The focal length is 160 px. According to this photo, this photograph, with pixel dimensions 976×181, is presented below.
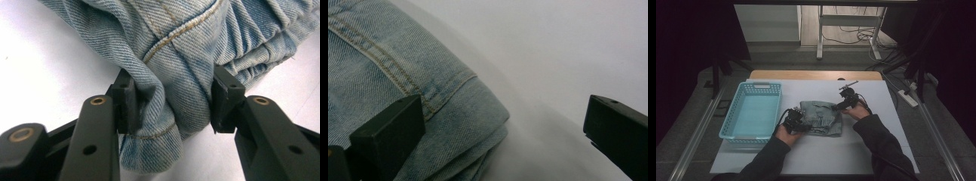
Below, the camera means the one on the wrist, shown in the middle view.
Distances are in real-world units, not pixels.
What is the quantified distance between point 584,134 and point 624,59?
0.224 ft

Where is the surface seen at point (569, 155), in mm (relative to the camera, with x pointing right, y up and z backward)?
(56, -45, -113)

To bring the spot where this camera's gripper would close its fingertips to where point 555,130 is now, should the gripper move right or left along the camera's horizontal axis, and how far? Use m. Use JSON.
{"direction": "right", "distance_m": 0.040}

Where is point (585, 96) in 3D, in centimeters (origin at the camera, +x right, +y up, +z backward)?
(7.4, -0.4, -12.3)

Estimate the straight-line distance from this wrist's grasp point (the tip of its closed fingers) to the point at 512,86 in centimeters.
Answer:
2.4

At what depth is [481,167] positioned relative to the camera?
0.298 feet

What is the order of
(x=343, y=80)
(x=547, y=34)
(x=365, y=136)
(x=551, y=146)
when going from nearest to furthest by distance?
(x=365, y=136)
(x=343, y=80)
(x=551, y=146)
(x=547, y=34)

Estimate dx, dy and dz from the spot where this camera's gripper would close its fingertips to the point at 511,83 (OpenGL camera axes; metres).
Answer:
(0.011, 0.012, -0.020)

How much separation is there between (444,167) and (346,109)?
6.3 centimetres

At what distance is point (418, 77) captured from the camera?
8.8 centimetres

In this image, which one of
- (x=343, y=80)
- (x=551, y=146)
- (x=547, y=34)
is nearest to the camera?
(x=343, y=80)

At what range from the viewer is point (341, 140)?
0.285 feet

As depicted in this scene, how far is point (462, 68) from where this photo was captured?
9.4 centimetres

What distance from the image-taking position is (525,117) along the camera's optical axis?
123mm

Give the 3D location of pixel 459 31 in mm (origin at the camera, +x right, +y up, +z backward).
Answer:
(-26, 54, -152)

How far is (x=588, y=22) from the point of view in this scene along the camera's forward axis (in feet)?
0.460

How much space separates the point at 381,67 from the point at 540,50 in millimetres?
115

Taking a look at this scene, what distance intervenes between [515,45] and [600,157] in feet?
0.340

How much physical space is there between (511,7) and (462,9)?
0.048 metres

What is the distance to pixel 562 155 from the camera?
113 millimetres

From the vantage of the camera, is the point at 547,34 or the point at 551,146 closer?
the point at 551,146

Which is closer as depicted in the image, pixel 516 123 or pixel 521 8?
pixel 516 123

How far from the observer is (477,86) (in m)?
0.092

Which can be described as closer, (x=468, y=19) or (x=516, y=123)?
(x=516, y=123)

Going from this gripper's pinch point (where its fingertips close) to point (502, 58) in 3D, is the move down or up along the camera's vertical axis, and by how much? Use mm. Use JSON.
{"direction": "up", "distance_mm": 34}

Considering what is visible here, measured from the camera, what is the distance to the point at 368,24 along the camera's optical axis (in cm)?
9.4
